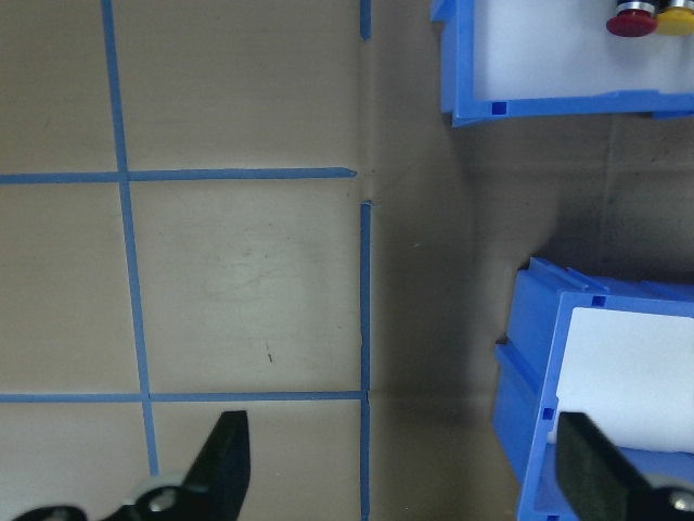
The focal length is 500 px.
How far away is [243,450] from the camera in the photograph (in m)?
0.14

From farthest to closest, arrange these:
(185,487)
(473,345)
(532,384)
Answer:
(473,345) → (532,384) → (185,487)

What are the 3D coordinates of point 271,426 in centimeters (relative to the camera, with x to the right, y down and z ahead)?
(-8.9, 18.3, 55.8)

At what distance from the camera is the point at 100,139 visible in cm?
49.5

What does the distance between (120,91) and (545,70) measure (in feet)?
1.32

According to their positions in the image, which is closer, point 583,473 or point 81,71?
point 583,473

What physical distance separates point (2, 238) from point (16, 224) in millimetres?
22

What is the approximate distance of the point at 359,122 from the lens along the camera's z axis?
0.49 meters

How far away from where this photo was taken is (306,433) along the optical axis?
22.01 inches

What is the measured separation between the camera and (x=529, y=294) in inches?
19.04

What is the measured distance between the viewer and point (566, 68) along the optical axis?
1.497ft

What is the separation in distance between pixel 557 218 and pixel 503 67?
15.8 centimetres

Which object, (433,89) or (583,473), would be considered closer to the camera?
(583,473)

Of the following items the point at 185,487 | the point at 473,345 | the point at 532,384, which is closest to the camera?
the point at 185,487

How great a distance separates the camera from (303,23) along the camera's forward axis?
0.47 m

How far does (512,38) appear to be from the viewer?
1.479 ft

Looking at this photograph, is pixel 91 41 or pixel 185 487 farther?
pixel 91 41

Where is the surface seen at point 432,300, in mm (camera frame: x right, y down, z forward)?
(84, 41, 526)

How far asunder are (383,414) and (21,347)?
400 millimetres

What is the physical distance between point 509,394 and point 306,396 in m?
0.21

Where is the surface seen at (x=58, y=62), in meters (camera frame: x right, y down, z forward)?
(-0.282, -0.191, 0.481)

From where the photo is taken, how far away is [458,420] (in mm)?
554

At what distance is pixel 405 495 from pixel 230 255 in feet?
1.10
